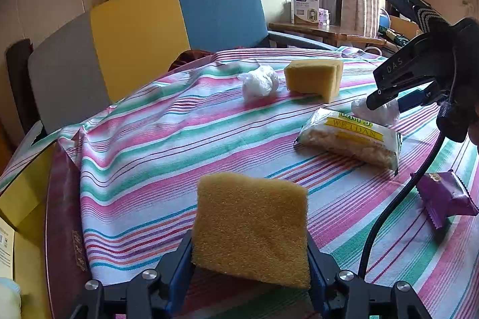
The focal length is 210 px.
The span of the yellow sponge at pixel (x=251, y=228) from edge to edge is 5.5 centimetres.
